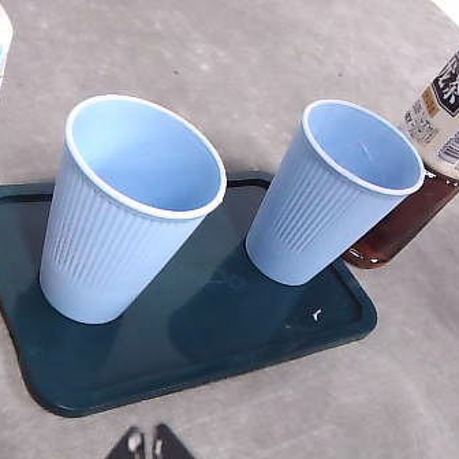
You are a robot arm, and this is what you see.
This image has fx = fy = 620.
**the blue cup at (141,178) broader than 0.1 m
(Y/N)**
N.

